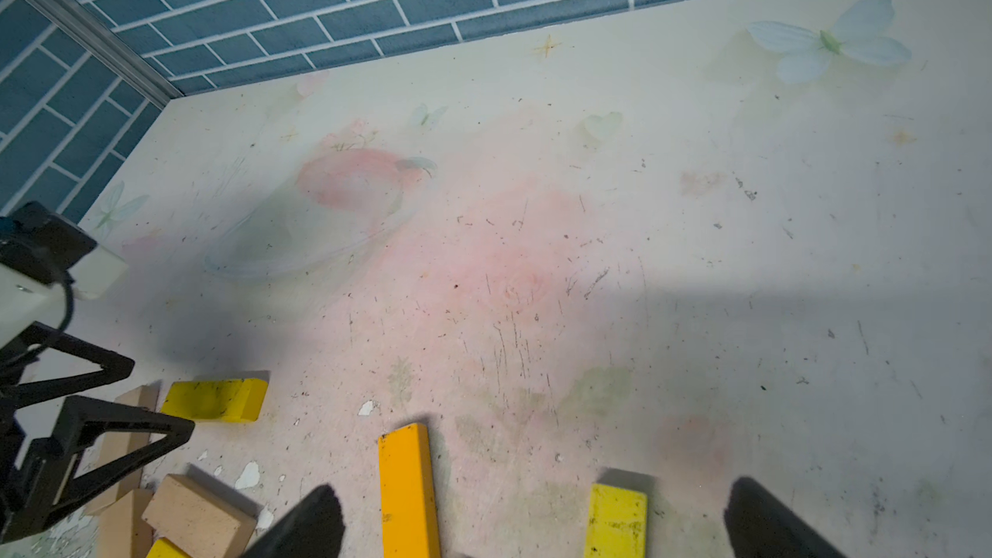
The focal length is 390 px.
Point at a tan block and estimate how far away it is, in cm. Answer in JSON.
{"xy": [208, 529], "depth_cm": 26.9}
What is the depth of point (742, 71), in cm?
33.8
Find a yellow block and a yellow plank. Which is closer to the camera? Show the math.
Yellow block: pixel (411, 543), depth ≈ 22.7 cm
Yellow plank: pixel (232, 399), depth ≈ 31.4 cm
Compare the depths: 22.7 < 31.4
Closer to the camera: yellow block
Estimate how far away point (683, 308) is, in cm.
25.8
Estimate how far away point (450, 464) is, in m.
0.256
